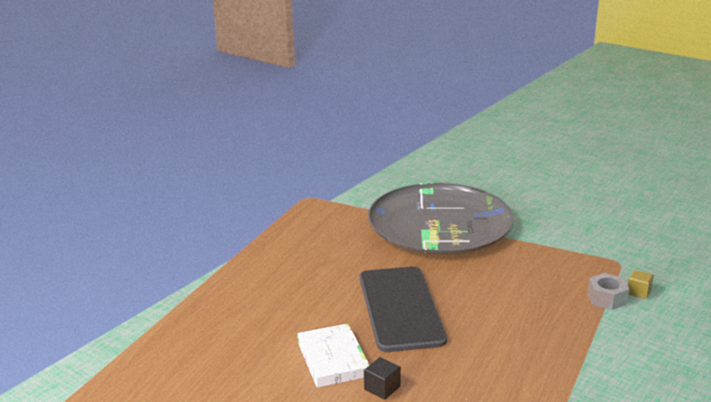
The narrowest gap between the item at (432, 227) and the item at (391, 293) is 26 millimetres.
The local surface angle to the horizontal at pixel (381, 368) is 0°.
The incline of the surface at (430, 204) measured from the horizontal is 2°.
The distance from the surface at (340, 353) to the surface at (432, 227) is 299 millimetres.
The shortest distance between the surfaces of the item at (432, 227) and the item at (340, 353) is 168 millimetres.
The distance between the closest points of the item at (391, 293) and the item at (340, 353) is 21 millimetres.
